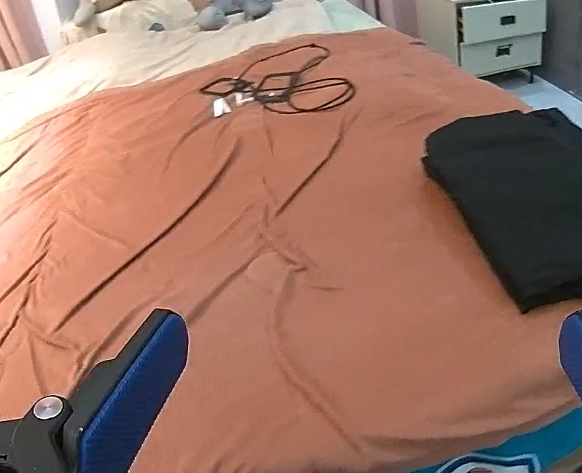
What's the as-the-crow-flies distance from the nightstand at (484, 27) to the bed at (234, 240), in millimetres? Reply in plain English.
Answer: Best guess: 1449 mm.
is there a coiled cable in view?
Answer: yes, a black one
Report the depth value at the point at (510, 211). (in millimetres) Reply in plain English.
Answer: Roughly 363 mm from the viewpoint.
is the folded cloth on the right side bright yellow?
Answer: no, it's black
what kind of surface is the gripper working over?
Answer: a bed with a wrinkled sheet
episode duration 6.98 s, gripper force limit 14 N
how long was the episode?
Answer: The episode lasted 6.98 s.
What depth would a depth sensor at the camera report for the bed at (234, 240), in millimetres? Reply in plain English.
Answer: The bed at (234, 240) sits about 470 mm away.
